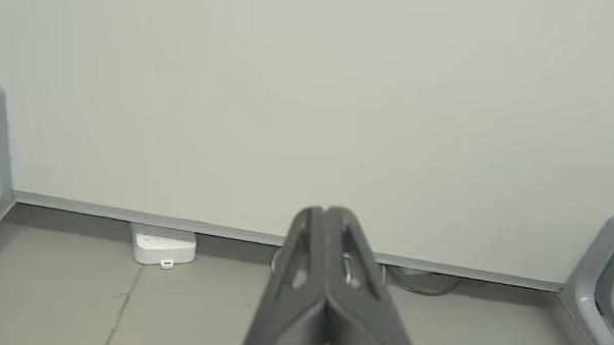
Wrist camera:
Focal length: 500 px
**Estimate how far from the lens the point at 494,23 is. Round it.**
Around 62 cm.

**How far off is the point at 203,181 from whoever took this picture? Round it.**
Around 74 cm.

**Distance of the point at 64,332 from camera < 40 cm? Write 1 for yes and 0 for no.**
0

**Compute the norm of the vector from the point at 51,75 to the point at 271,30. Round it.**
Around 29 cm.

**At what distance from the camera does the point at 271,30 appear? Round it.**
Around 63 cm.

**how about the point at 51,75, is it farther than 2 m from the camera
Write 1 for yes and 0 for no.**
0

